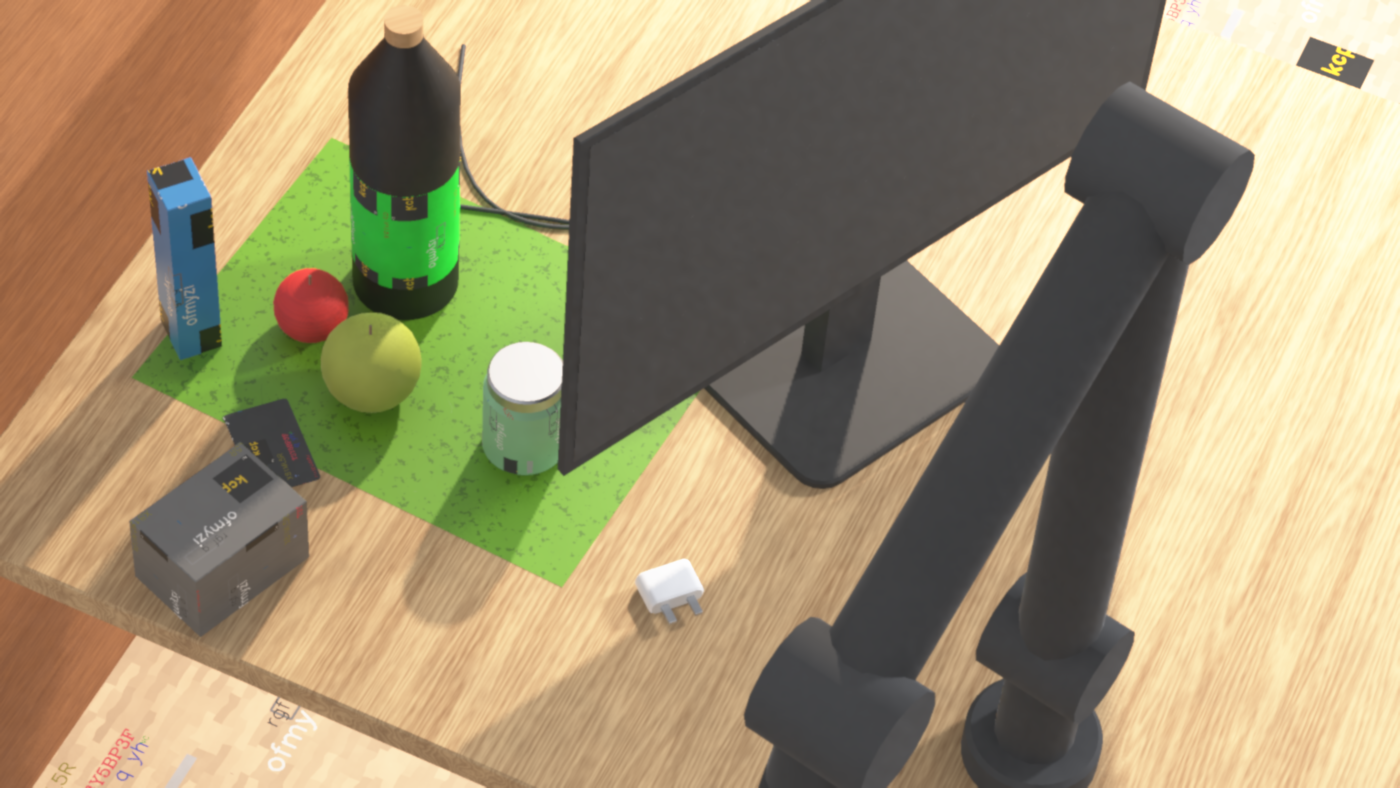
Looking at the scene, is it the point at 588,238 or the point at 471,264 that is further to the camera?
the point at 471,264

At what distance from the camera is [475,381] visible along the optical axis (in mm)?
2965

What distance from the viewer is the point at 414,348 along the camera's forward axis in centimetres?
291.0

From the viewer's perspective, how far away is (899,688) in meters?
2.180

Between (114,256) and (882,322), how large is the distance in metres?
0.821

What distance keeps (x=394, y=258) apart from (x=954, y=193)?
1.482ft

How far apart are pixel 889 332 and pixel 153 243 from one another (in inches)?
23.75

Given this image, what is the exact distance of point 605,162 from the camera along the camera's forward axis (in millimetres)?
2512

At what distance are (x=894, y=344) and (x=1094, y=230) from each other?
808mm

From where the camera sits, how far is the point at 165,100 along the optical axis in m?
3.410

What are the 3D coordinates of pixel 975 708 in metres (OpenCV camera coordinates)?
(0.208, 0.237, 2.759)

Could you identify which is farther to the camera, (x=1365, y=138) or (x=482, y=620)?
(x=1365, y=138)

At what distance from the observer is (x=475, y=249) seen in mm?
3050

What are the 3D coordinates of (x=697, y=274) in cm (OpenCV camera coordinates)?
(-0.2, -8.8, 270.7)

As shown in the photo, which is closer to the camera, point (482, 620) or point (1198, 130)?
point (1198, 130)

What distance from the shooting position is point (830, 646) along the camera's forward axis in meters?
2.194

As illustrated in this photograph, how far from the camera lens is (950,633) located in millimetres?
2842
